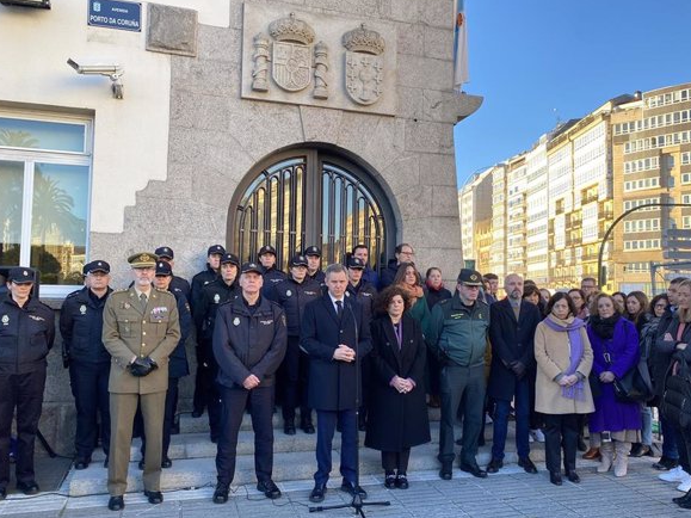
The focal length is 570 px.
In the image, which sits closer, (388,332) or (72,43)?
(388,332)

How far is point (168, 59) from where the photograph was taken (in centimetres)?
701

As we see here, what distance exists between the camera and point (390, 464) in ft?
18.2

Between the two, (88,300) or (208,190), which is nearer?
(88,300)

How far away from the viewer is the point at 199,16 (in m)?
7.14

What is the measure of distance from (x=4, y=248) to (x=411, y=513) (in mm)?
5499

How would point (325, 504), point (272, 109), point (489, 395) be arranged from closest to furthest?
point (325, 504)
point (489, 395)
point (272, 109)

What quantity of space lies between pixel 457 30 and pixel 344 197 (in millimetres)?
3069

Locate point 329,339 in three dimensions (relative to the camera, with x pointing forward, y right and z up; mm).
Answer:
(5208, -142, -739)

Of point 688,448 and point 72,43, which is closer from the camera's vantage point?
point 688,448

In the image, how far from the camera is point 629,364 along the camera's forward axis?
5.99 meters

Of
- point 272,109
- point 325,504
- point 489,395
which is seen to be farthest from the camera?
point 272,109

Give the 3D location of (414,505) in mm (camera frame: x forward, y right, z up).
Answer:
(5014, 612, -2178)

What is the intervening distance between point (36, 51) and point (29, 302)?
3138 millimetres

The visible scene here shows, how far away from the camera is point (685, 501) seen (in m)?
5.10

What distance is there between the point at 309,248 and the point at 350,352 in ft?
6.81

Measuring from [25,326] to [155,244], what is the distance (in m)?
1.91

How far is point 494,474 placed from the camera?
5.94 m

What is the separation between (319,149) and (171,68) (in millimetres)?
2137

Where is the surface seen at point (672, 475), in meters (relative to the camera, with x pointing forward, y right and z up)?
(5.82, 3.36, -2.22)

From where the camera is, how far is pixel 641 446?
6.76 meters

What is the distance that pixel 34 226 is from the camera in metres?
6.85

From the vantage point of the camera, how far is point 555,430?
5791 millimetres
